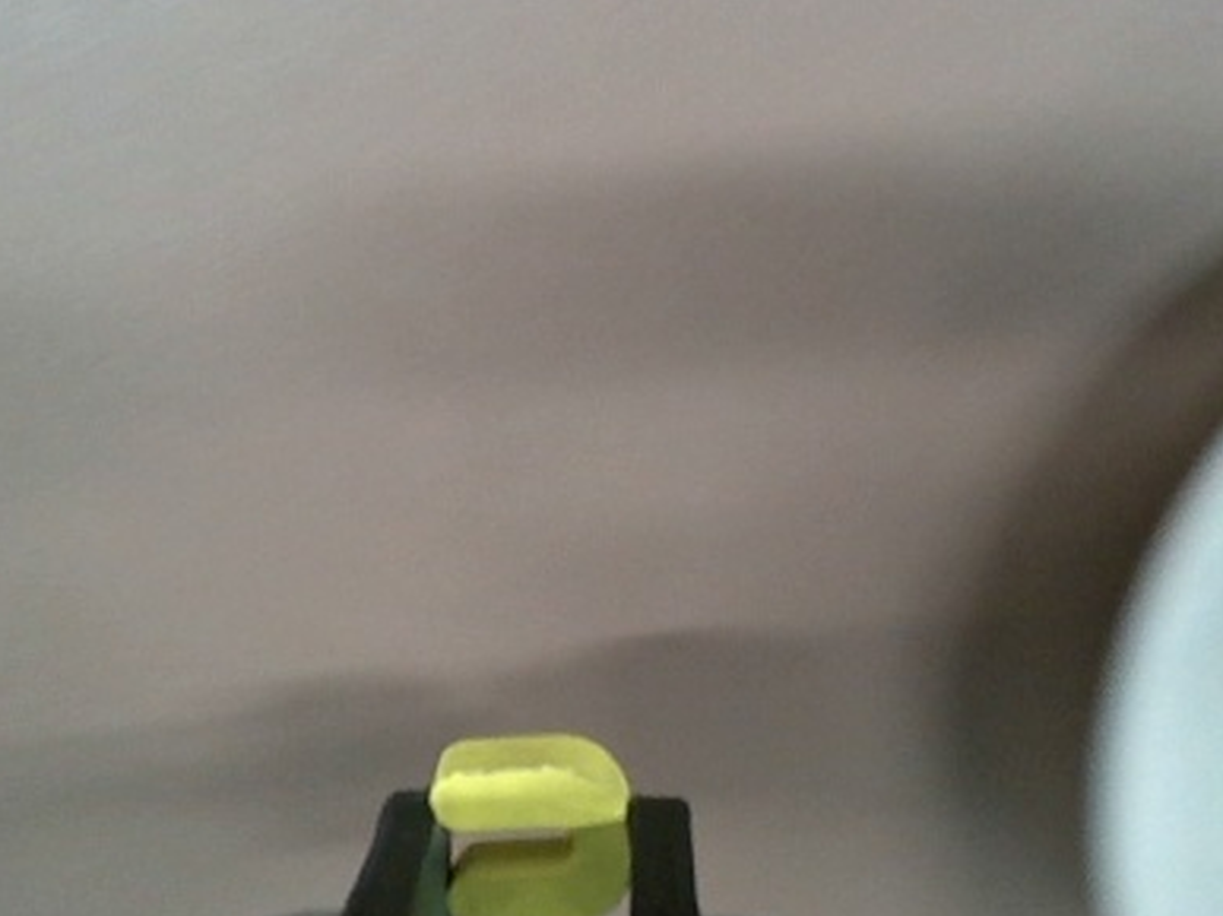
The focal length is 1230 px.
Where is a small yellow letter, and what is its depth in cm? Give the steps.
Position in the image: (527, 784)
Endpoints: (441, 830), (628, 830)
Apparent size = 628 - 441 = 187 px
Actual size ≈ 2.3 cm
Depth = focal length * actual size / apparent size = 1230 * 2.3 / 187 = 15.1 cm
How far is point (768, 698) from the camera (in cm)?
20.5
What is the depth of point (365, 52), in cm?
17.4
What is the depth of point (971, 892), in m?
0.218
